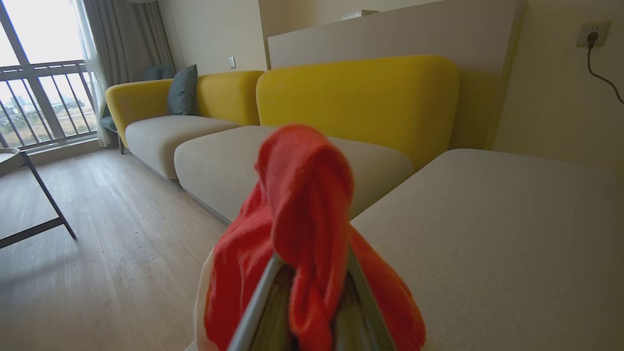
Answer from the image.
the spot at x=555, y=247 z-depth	1.2 feet
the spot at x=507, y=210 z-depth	1.5 feet
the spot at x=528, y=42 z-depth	3.0 feet
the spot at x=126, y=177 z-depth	6.1 feet
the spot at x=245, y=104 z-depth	5.6 feet
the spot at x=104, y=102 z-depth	8.9 feet
